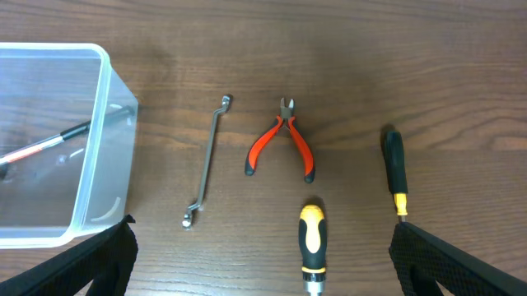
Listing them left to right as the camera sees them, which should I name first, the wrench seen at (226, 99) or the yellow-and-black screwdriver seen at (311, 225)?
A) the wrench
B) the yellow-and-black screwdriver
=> A)
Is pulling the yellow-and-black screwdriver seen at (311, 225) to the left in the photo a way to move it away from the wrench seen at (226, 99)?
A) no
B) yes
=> A)
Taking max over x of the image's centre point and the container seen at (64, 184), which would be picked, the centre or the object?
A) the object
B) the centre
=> B)
